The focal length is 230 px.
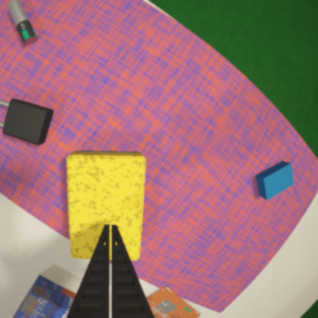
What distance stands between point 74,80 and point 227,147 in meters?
0.16

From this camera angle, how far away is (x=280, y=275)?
274mm

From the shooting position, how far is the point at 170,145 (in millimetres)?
208

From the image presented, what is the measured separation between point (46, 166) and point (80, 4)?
0.16 metres

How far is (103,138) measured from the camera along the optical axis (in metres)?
0.20

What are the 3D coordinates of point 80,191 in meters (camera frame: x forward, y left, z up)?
(0.170, 0.061, -0.026)

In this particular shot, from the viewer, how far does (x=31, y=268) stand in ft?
0.67

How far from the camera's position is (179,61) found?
7.75 inches

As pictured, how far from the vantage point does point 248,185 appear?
0.23 m

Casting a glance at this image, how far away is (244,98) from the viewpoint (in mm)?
215

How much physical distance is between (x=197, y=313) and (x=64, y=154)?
0.26m

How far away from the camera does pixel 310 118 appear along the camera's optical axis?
1.28m

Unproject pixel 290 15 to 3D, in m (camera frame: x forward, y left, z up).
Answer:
(1.147, -0.928, 0.922)

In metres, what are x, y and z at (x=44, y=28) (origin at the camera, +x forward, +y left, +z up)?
(0.168, 0.100, 0.123)

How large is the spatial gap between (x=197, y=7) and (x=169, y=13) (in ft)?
0.57

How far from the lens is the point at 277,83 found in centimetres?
119.2
